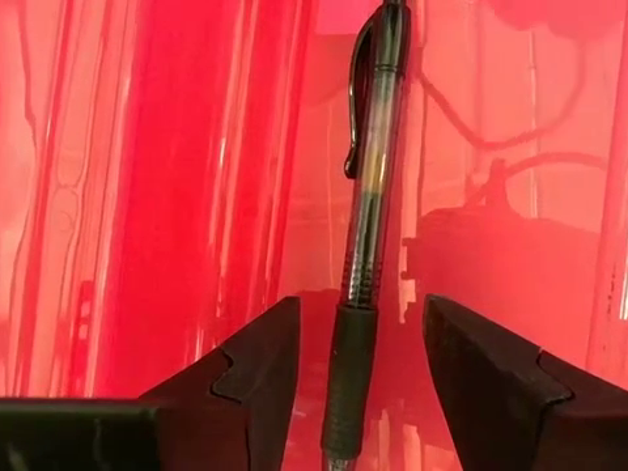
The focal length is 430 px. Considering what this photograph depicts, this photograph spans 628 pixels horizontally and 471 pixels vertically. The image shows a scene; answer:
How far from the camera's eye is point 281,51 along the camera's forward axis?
0.120 m

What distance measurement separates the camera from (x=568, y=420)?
0.170 ft

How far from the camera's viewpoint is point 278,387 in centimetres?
7.8

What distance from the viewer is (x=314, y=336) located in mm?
117

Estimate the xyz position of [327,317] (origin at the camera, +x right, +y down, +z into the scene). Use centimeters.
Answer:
(0.4, 2.3, 11.7)

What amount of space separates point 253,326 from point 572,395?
2.17 inches

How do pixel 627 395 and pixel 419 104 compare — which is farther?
pixel 419 104

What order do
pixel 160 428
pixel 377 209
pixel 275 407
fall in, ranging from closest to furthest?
pixel 160 428, pixel 275 407, pixel 377 209

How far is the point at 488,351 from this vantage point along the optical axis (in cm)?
7.3

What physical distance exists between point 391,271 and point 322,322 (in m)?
0.024

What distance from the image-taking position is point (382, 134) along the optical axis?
4.27 inches

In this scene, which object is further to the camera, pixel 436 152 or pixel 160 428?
pixel 436 152

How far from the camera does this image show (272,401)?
0.075 meters

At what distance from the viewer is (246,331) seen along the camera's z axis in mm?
83

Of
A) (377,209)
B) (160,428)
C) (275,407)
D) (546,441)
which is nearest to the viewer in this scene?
(160,428)

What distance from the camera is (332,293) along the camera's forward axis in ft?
0.384

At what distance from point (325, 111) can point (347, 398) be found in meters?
0.077

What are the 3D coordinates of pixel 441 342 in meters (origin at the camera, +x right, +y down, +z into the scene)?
(0.027, 0.023, 0.091)

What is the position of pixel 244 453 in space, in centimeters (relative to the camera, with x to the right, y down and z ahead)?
(-1.0, 3.1, 6.0)

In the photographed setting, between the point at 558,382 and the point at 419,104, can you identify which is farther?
the point at 419,104

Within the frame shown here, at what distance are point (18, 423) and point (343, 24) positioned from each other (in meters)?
0.118

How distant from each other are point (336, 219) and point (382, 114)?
0.030 metres

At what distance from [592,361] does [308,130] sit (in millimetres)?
99
